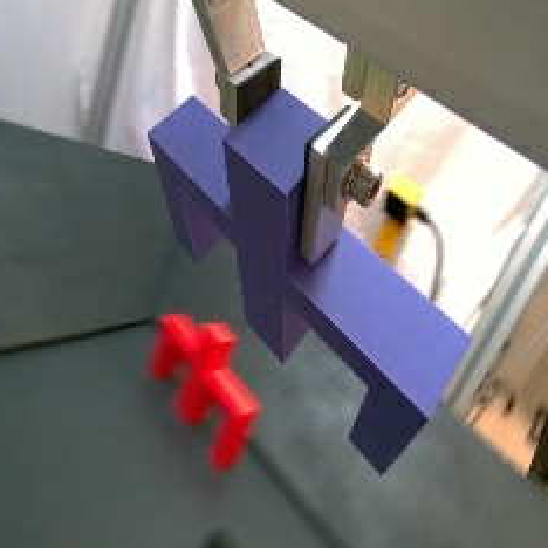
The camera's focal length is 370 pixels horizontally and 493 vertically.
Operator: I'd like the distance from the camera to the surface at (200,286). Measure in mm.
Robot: 604 mm
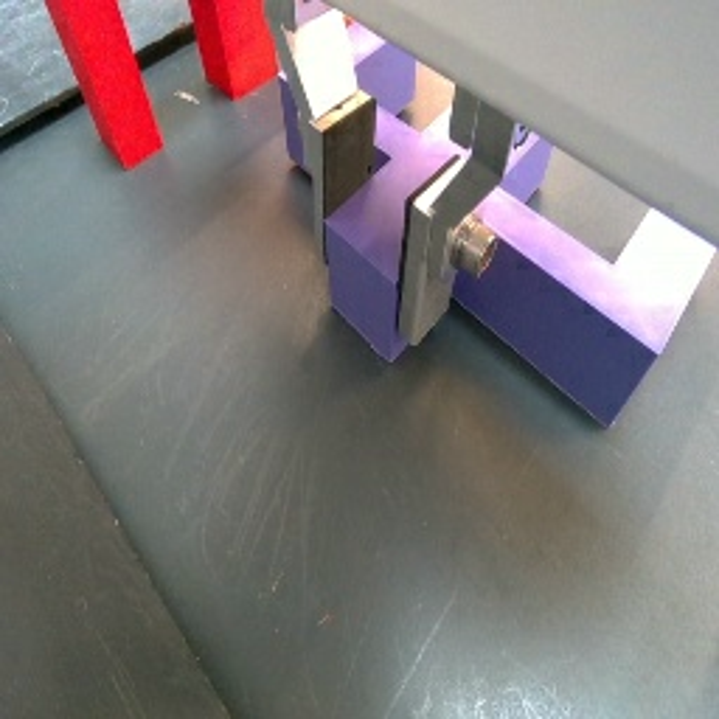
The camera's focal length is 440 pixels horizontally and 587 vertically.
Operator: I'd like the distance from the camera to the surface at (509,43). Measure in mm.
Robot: 64 mm
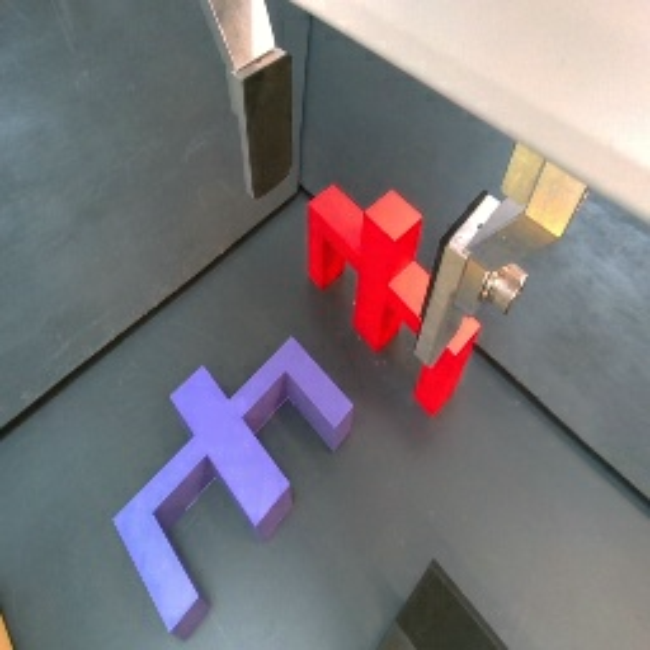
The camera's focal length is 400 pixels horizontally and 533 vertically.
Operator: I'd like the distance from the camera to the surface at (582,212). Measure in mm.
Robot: 305 mm
